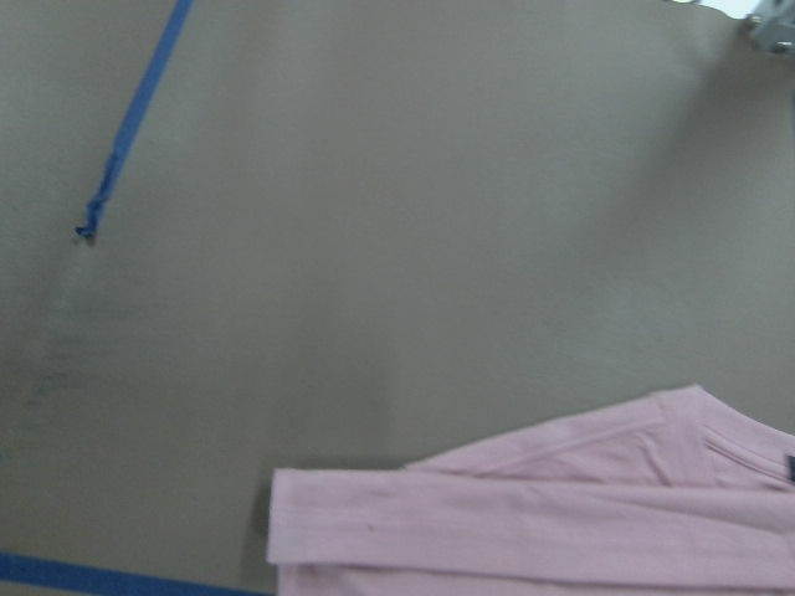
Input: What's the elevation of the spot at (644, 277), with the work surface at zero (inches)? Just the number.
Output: 0.0
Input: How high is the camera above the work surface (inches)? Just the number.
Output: 10.6
